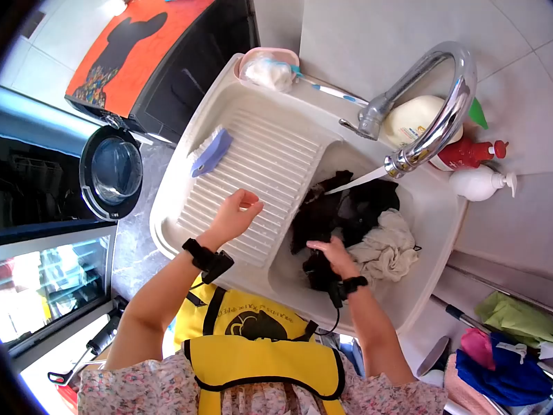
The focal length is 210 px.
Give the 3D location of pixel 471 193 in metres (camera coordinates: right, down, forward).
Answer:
(0.474, -0.032, 0.356)

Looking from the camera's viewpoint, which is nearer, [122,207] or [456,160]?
[456,160]

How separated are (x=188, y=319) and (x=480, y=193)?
729mm

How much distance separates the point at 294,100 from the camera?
0.515 m

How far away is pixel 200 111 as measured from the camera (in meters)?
0.469

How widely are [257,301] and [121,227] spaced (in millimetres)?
1415

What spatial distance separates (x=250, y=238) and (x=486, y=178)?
589mm

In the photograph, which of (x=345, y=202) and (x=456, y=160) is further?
(x=345, y=202)

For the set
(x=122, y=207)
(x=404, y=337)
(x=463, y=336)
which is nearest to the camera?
(x=463, y=336)

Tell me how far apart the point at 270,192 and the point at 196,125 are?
0.837ft

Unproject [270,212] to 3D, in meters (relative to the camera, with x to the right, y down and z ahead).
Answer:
(-0.016, 0.013, 0.518)

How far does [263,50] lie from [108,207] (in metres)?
0.896

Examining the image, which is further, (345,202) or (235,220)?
(345,202)

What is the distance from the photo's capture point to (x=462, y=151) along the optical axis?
29.9 centimetres

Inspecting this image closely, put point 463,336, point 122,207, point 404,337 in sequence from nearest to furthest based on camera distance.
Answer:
point 463,336, point 404,337, point 122,207

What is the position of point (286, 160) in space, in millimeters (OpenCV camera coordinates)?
(25, -117, 528)

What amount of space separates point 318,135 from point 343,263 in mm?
332

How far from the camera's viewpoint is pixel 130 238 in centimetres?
125.6

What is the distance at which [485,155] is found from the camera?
249mm

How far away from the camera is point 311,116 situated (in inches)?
20.59

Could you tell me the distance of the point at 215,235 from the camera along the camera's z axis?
13.79 inches

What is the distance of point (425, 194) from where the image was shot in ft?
1.820

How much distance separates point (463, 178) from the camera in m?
0.369
